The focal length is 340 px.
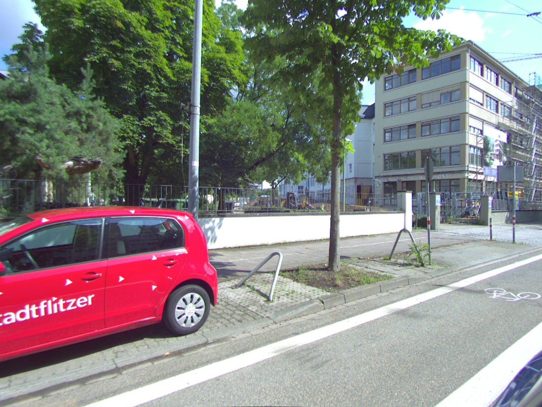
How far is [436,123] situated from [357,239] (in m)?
44.4

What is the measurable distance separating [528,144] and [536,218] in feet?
99.3

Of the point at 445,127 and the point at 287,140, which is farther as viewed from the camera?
the point at 445,127

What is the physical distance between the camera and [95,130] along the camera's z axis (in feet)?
41.5

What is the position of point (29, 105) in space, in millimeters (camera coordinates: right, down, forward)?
(-7466, -2892, 10230)

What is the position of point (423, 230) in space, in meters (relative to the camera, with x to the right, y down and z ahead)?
(7.68, 1.29, 17.06)

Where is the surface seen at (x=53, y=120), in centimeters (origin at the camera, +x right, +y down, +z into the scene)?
(-695, -253, 1058)

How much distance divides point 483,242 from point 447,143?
118 feet

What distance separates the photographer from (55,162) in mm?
8723

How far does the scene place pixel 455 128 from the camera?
4761 cm

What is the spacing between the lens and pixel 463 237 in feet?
47.1

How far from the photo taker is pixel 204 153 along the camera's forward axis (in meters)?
19.2

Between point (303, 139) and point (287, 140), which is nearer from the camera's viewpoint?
point (287, 140)

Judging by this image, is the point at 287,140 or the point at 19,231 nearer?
the point at 19,231

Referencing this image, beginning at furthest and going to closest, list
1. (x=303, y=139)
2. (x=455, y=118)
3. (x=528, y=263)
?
(x=455, y=118) → (x=303, y=139) → (x=528, y=263)

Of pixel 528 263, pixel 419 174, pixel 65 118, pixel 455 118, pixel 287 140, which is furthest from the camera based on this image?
pixel 419 174

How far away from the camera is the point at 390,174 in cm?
5103

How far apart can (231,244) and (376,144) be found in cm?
4728

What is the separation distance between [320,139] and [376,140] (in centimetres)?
3593

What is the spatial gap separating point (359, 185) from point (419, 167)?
76.9 feet

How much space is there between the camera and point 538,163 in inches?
2208

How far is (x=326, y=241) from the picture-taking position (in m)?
11.8

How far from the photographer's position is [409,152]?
160ft
